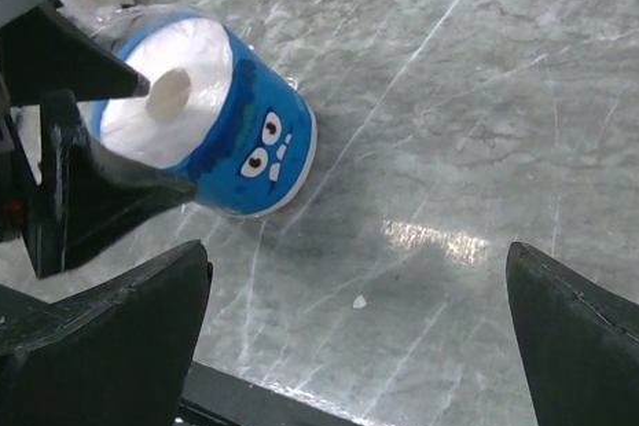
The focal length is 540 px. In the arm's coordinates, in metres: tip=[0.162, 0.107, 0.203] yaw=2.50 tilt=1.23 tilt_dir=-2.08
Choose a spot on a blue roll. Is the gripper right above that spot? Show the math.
Blue roll: pixel (220, 131)
Where the gripper would land: (490, 320)
Gap right in the picture ≈ -0.131 m
Gap up in the picture ≈ 0.103 m
Picture right, in the arm's axes = (cos(yaw), sin(yaw)) = (cos(2.50), sin(2.50)) = (-0.801, 0.598)
Picture up, in the arm's axes = (-sin(yaw), cos(yaw)) = (-0.598, -0.801)
Move = gap right * picture right + gap up * picture up = -0.131 * (-0.801, 0.598) + 0.103 * (-0.598, -0.801) = (0.043, -0.161) m
New position = tip + move = (0.162, 0.107) + (0.043, -0.161) = (0.205, -0.054) m
Length of the move = sqrt(0.043^2 + (-0.161)^2) = 0.167 m
Lined up (within 0.02 m)? 0.167 >= 0.02, so no
